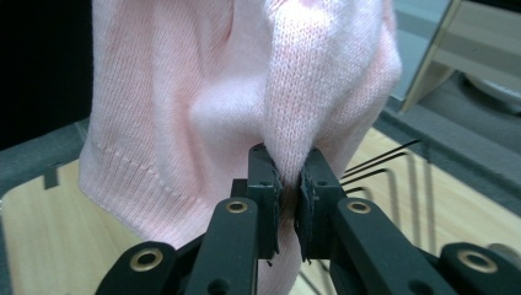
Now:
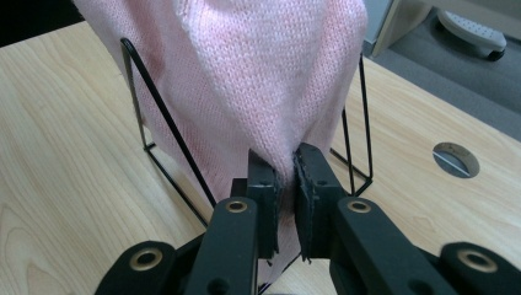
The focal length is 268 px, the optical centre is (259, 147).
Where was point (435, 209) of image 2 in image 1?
out of view
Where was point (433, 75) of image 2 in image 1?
[464, 131]
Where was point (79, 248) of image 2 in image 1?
out of view
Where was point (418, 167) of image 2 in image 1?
hidden
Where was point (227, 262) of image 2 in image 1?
on the gripper
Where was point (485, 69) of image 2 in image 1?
[518, 126]
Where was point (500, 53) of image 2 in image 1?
out of view
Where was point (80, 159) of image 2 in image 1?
hidden
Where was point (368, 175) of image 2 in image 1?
hidden
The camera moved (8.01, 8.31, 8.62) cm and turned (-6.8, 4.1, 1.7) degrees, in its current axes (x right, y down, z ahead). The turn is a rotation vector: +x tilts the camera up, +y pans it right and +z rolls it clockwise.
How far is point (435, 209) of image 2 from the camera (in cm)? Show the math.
Same point in image 1: out of view, so can't triangulate
Depth ≈ 26.4 cm
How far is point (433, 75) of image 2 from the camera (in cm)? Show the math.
Same point in image 1: (464, 131)
Lens distortion: small
Without the rotation = (464, 131) rotated by (6.8, -4.1, -1.7) degrees = (437, 95)
Shift in y = 95 - 75 = 20 px
Pixels from centre = 95 - 147 = -52 px
Depth = (focal length × move down - pixels from centre × move ahead) / shift = (268 × 8.31 - (-52) × 8.62) / 20 = (2227.08 - (-448.24)) / 20 = 2675.32 / 20 = 133.8 cm
